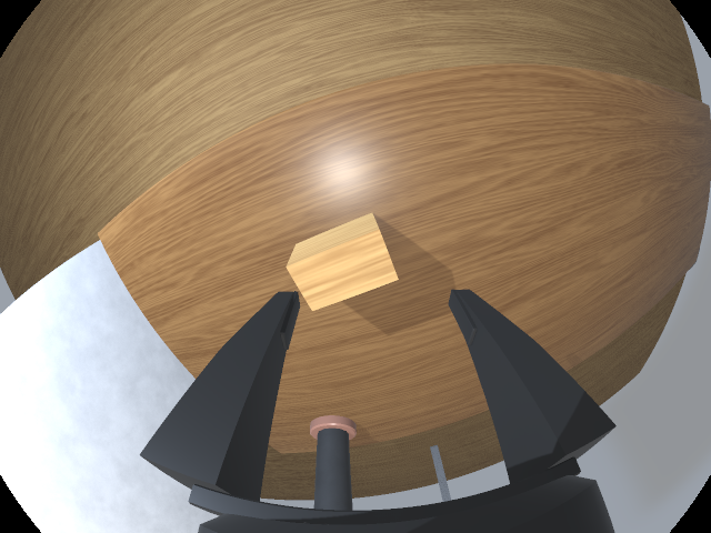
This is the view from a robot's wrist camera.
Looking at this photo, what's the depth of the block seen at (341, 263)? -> About 21.8 cm.
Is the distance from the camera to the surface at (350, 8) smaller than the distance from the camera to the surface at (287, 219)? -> No.
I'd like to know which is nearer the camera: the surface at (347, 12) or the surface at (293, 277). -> The surface at (293, 277).
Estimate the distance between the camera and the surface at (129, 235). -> About 24.4 cm.
